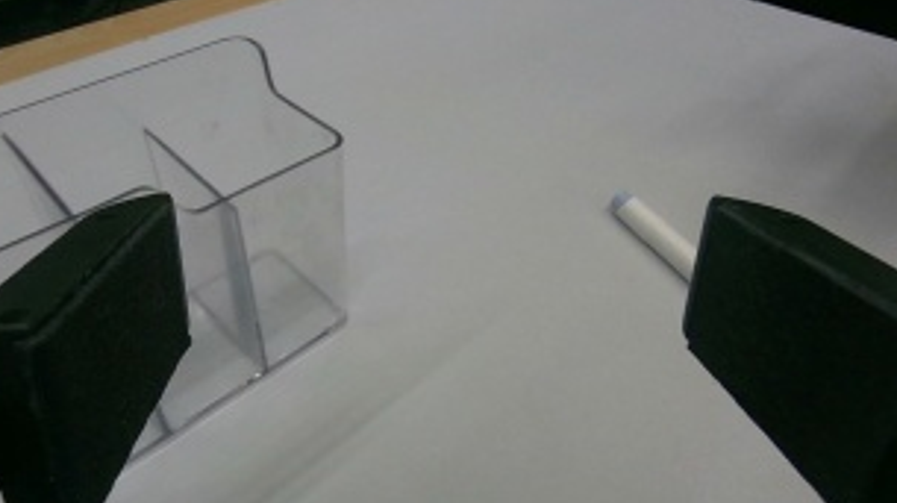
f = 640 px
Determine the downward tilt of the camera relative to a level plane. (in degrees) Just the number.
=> 43
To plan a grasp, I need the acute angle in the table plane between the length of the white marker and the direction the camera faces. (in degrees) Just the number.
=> 32
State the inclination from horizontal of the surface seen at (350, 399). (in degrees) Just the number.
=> 0
